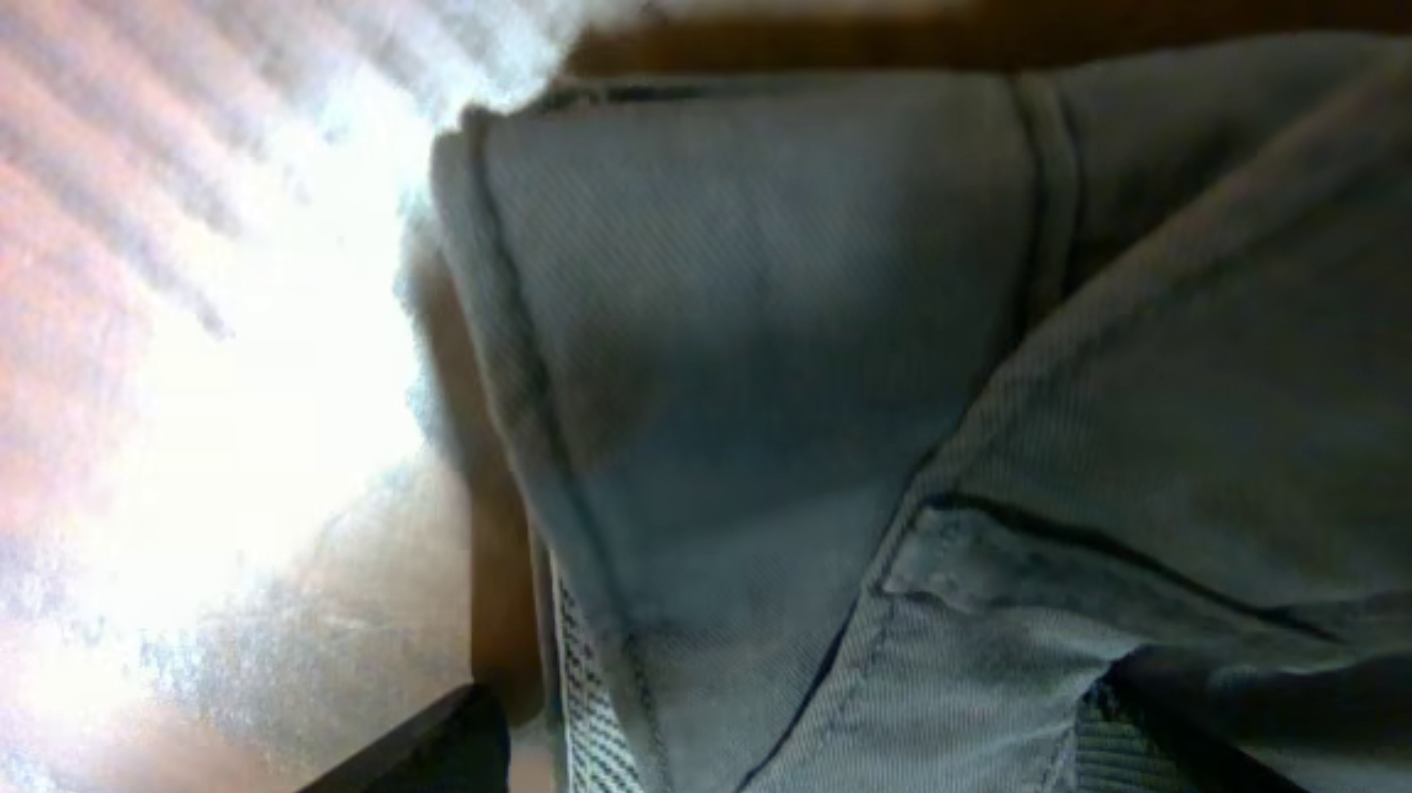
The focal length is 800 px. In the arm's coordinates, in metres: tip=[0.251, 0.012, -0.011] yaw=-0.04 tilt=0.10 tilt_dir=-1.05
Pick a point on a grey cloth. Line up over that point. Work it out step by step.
Grey cloth: pixel (1022, 376)
Spot straight below the gripper: (783, 725)
Offset right in the picture ≈ 0.021 m
Offset up in the picture ≈ 0.046 m
Picture right, in the arm's axes = (cos(yaw), sin(yaw)) = (cos(-0.04), sin(-0.04)) = (0.999, -0.040)
Picture up, in the arm's axes = (-sin(yaw), cos(yaw)) = (0.040, 0.999)
Move = offset right * picture right + offset up * picture up = 0.021 * (0.999, -0.040) + 0.046 * (0.040, 0.999) = (0.023, 0.045) m
Goal = tip + move = (0.251, 0.012) + (0.023, 0.045) = (0.274, 0.057) m
Length of the move = sqrt(0.023^2 + 0.045^2) = 0.051 m
Lined up before moving (within 0.02 m)? 0.051 >= 0.02, so no
